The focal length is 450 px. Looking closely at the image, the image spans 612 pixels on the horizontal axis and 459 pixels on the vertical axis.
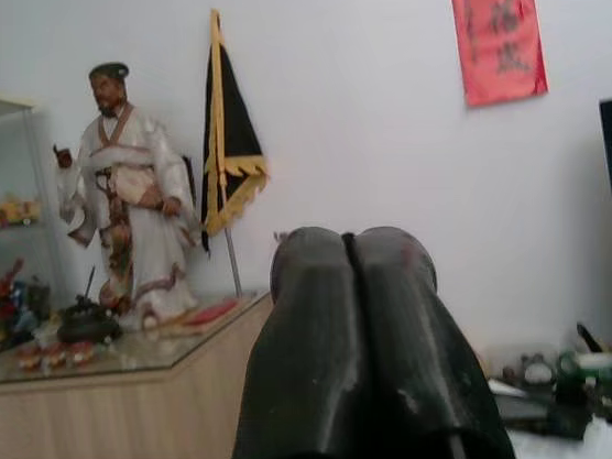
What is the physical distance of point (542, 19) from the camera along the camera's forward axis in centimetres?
105.3

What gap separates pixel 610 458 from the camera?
745mm

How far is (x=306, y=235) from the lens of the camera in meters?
0.092

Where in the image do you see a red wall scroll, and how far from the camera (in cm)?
[496, 23], 108.1 cm

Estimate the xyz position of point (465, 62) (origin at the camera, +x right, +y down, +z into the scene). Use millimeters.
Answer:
(405, -427, 1109)

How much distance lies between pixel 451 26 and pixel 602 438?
3.171ft

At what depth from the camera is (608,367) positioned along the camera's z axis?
100.2 cm

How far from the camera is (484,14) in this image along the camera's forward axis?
1.087 meters

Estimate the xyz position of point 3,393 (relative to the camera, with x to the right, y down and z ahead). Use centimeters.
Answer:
(-55.0, 29.9, 82.4)

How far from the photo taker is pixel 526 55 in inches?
42.08

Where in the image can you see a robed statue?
(126, 203)

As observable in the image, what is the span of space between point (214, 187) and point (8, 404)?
703 mm

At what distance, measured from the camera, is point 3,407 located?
827 mm

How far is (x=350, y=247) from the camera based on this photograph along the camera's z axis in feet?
0.288
